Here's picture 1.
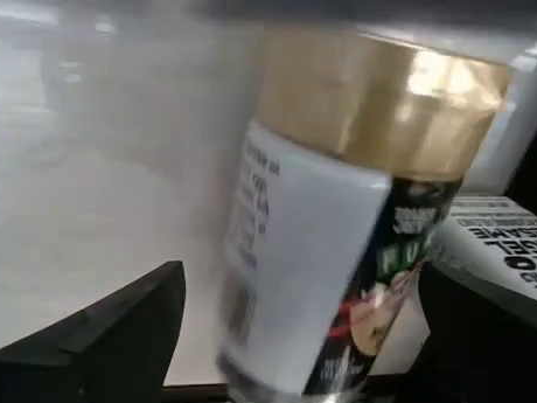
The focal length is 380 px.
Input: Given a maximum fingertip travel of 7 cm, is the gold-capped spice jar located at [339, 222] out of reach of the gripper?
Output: no
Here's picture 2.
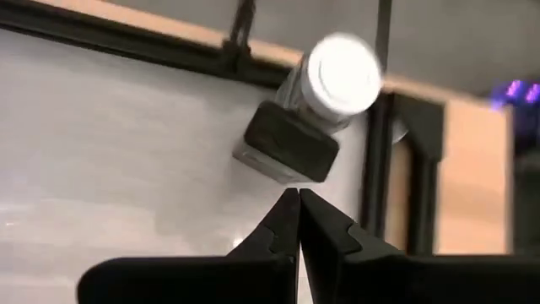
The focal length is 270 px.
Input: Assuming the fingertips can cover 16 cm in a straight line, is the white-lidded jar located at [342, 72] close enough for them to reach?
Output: yes
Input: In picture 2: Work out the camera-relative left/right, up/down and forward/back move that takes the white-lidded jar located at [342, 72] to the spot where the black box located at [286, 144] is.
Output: left: 3.2 cm, down: 4.2 cm and forward: 1.6 cm
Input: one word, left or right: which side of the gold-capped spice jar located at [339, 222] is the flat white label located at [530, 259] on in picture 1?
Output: right
